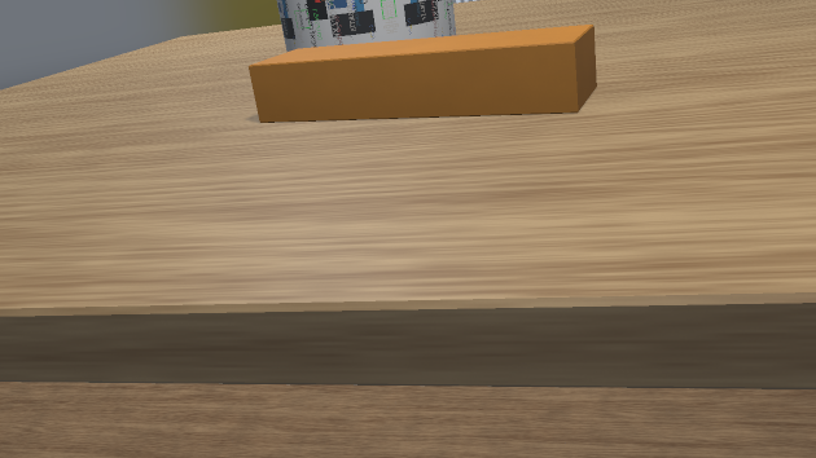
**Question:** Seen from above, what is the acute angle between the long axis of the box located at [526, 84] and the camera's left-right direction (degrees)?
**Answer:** 23

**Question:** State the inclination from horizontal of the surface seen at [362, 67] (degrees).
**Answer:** 90

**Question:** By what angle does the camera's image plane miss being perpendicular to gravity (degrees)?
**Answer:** 68

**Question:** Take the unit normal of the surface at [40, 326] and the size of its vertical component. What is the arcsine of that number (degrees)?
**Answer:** 0

